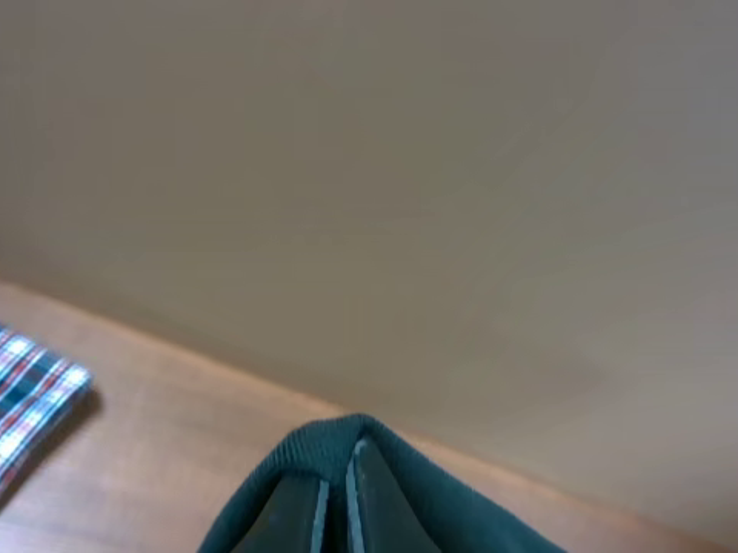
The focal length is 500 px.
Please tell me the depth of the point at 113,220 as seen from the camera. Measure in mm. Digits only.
526
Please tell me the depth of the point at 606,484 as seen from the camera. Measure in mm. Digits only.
725
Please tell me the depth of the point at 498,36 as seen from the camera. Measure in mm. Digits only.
374
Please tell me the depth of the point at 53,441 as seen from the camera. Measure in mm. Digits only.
501
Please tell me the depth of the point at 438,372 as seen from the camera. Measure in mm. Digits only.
617
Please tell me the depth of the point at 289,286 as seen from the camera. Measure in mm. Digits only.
558
